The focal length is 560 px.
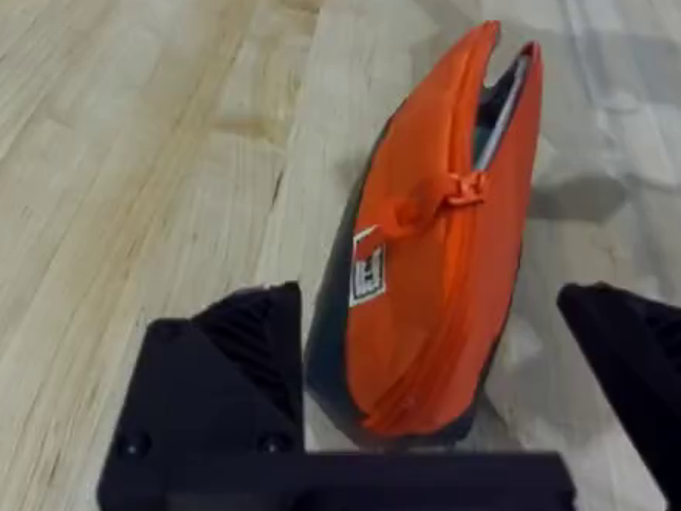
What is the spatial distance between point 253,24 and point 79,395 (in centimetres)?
28.4

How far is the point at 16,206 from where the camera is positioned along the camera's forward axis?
26.0cm

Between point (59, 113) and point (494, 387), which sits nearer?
point (494, 387)

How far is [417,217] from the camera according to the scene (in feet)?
0.724

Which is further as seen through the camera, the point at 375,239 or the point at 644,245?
the point at 644,245

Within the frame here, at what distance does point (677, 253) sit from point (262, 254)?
0.899ft

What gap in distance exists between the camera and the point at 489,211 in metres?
0.218

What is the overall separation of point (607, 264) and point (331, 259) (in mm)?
178

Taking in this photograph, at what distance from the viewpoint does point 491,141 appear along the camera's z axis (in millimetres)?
230

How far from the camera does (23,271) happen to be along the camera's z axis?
0.243 m

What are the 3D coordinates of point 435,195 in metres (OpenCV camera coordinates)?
(0.035, -0.022, 0.211)

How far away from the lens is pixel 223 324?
0.464 feet

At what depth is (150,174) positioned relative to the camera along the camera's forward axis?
0.294 meters

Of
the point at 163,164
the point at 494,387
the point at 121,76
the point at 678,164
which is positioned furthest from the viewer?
the point at 678,164

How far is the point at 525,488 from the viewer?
87 millimetres

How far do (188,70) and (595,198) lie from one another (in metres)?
0.279

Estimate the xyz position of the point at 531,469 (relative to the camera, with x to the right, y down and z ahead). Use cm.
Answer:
(3.0, 3.3, 9.0)
